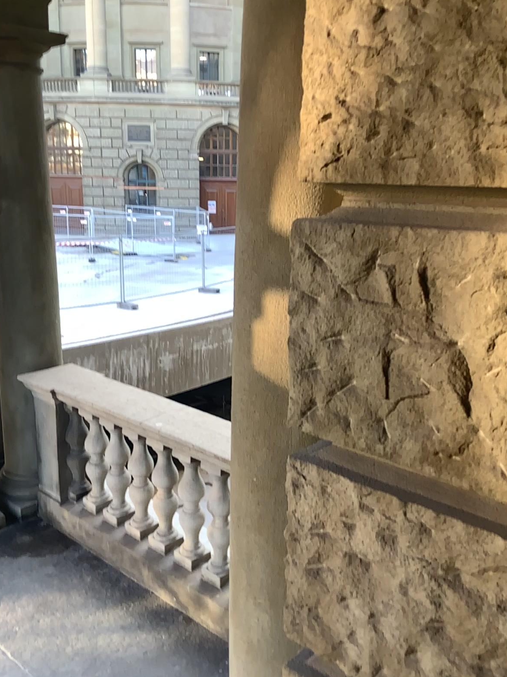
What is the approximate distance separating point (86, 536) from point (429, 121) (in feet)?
12.2

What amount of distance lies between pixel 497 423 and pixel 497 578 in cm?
28

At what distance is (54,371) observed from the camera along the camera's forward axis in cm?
452

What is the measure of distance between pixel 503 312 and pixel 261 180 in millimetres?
1000

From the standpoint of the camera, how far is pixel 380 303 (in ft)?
4.10

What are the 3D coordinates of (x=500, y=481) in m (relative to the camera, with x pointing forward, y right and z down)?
(1.14, 0.41, 0.24)

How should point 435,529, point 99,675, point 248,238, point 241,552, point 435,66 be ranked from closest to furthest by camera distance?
point 435,66, point 435,529, point 248,238, point 241,552, point 99,675

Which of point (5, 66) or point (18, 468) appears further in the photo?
point (18, 468)

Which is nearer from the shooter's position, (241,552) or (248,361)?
(248,361)

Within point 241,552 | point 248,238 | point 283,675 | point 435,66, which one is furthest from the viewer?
point 241,552

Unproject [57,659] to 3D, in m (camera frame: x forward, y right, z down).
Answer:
(3.34, -0.94, 1.53)

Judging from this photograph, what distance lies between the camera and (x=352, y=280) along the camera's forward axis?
1.28 m

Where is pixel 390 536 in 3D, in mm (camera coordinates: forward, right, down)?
(1331, 266, 382)

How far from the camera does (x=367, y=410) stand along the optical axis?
132cm

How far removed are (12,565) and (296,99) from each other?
343 cm

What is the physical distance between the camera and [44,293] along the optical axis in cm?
457

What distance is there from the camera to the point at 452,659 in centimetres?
128

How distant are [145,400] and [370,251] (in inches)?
115

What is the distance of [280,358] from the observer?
1955 mm

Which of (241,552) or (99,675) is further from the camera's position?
(99,675)

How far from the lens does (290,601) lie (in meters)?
1.58

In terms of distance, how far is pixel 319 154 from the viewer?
129cm

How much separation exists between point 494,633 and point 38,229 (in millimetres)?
3944
